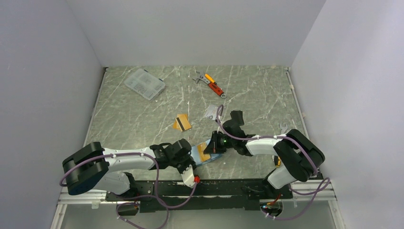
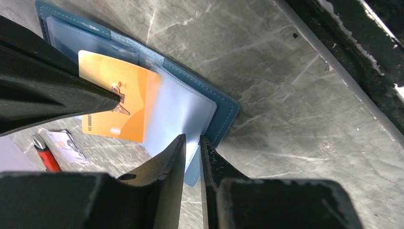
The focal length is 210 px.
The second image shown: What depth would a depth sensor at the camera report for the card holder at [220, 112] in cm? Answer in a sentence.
The camera is 13.2 centimeters from the card holder at [220, 112].

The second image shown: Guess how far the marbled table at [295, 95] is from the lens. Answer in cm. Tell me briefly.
Approximately 10.4 centimeters.

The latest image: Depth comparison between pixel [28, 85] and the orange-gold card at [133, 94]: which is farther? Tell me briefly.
The orange-gold card at [133, 94], by depth.

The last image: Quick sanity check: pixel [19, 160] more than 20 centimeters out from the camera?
yes

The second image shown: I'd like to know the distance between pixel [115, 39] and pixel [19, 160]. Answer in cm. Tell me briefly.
Straight line: 64.6 centimeters.

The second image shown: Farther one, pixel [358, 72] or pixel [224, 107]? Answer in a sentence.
My answer is pixel [224, 107].

